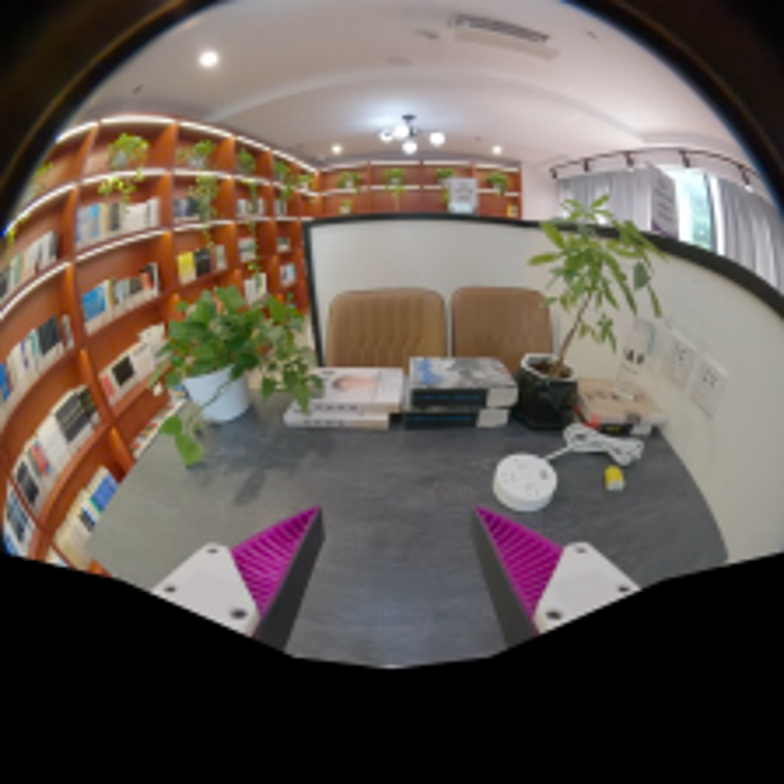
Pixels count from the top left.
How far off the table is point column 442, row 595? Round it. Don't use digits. zero centimetres
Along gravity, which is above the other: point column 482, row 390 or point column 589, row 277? point column 589, row 277
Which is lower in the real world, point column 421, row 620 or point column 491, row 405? point column 421, row 620
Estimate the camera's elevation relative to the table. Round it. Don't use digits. thirty-six centimetres
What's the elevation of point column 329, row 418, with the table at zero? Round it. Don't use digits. two centimetres
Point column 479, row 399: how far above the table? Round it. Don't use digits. six centimetres
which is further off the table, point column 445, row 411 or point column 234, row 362 point column 234, row 362
